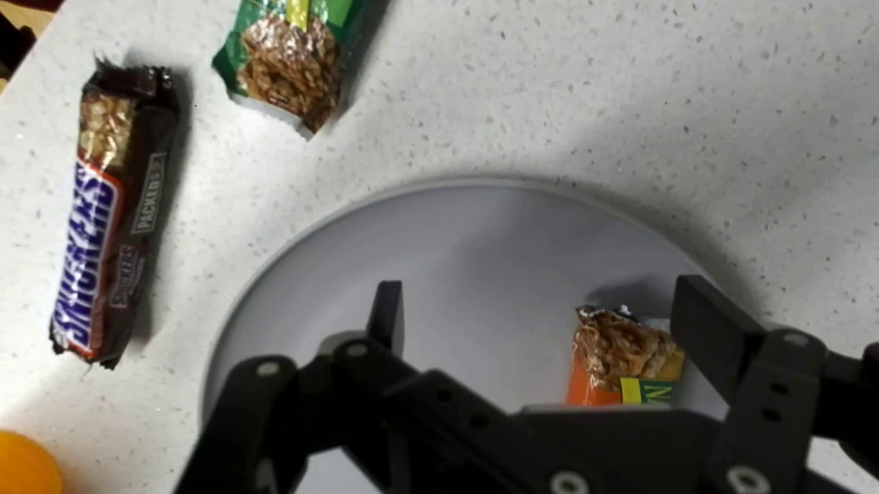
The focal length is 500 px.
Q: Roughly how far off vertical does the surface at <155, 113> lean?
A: 27°.
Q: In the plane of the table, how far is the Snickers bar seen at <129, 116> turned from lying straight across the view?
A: 73°.
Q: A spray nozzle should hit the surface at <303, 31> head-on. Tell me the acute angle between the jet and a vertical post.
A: 4°.
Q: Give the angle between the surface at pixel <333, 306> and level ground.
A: 7°.
